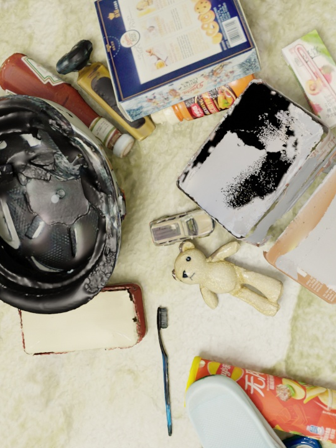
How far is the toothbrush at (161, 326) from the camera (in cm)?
81.7
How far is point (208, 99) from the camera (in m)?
0.732
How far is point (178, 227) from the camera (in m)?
0.773
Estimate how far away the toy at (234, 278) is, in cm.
76.9
